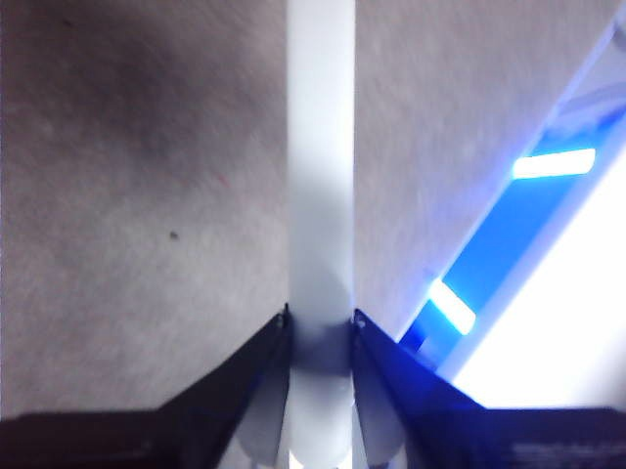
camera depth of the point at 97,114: 24.5 centimetres
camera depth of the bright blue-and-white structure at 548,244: 29.6 centimetres
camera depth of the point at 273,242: 26.9 centimetres
